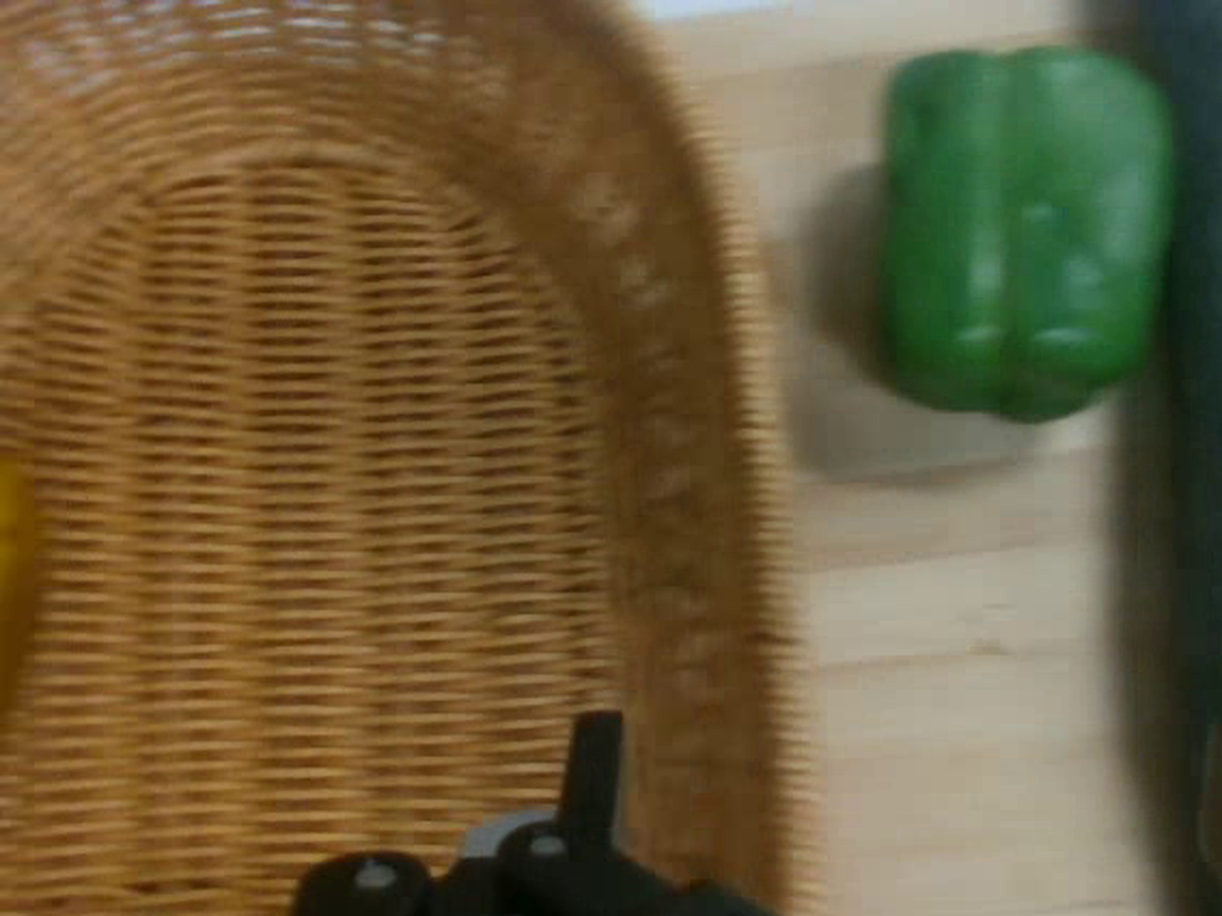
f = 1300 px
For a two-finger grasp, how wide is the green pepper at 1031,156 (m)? 0.061 m
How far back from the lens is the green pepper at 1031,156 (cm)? 28.7 cm
